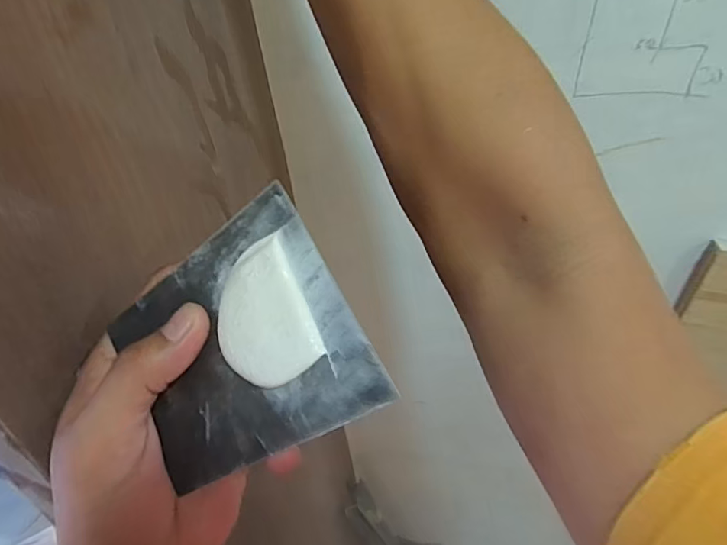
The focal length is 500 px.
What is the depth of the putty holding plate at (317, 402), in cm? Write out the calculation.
Edges: (258, 194), (367, 413)
Actual size ~ 9.7 cm
Size in the image = sqrt((367 - 258)**2 + (413 - 194)**2) = 245 px
Distance = focal length * actual size / size in the image = 500 * 9.7 / 245 = 19.8 cm
